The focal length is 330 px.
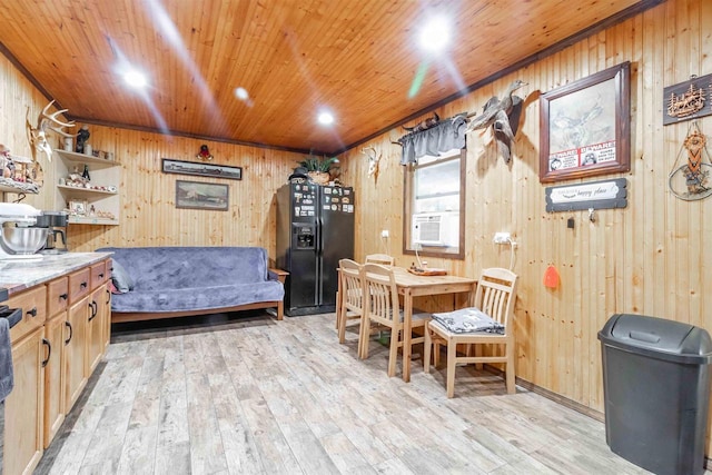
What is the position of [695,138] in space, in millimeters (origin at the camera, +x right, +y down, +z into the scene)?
(1766, -515, 1732)

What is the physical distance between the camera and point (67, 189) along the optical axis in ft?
12.4

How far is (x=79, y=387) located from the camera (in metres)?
2.07

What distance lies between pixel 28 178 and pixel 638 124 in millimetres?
4275

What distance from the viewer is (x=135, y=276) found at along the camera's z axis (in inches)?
157

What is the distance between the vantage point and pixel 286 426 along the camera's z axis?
1.97 metres

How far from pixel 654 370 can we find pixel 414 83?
266 centimetres

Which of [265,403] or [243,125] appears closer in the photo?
[265,403]

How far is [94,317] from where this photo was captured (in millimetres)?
2385

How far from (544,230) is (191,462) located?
259cm

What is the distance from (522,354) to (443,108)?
94.1 inches

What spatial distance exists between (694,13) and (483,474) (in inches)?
102

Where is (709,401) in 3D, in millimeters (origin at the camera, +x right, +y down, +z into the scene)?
(1709, 791, 1612)

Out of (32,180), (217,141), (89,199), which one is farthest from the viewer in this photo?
(217,141)

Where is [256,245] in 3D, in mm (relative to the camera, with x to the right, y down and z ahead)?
(-1531, 120, 5125)

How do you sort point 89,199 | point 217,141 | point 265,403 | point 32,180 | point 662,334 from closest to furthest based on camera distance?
point 662,334 → point 265,403 → point 32,180 → point 89,199 → point 217,141

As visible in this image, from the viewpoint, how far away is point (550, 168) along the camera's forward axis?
2.37 m

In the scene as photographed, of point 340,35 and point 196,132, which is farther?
point 196,132

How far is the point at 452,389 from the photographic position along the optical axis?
2.33 metres

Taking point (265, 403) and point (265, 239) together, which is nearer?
point (265, 403)

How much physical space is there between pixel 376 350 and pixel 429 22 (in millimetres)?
2746

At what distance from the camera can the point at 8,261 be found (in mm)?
1928

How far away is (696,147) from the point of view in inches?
67.9
